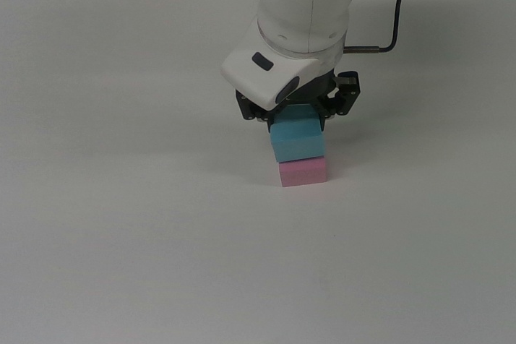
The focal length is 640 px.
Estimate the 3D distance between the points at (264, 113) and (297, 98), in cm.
9.1
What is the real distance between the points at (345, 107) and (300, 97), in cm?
9.4
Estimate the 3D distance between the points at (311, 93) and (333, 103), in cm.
10.1
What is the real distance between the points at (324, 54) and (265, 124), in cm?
21.0
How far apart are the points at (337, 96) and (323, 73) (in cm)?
14.2
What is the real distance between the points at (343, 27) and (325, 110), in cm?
17.5
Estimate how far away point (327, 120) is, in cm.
79.4
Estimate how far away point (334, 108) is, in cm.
76.9
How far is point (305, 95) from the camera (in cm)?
67.2
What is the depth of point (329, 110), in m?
0.769
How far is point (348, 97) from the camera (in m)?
0.740
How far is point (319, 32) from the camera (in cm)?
57.2
